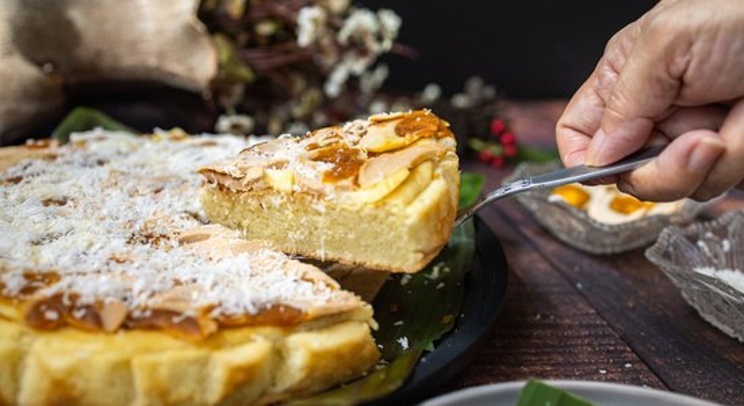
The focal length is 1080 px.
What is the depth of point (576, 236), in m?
0.58
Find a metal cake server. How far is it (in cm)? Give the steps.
Pixel: (560, 180)
Endpoints: (457, 215), (663, 148)
Apparent size = √((663 − 457)² + (215 − 148)²) = 217 px
Real size ≈ 9.0 cm
Distance = focal length × real size ÷ apparent size = 1080 × 9.0 ÷ 217 = 44.8 cm
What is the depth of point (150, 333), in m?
0.38
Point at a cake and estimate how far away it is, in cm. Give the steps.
Pixel: (345, 192)
Endpoints: (202, 198), (456, 187)
Apparent size = √((456 − 202)² + (198 − 187)²) = 254 px
Real size ≈ 10.5 cm
Distance = focal length × real size ÷ apparent size = 1080 × 10.5 ÷ 254 = 44.6 cm
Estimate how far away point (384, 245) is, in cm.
43.6
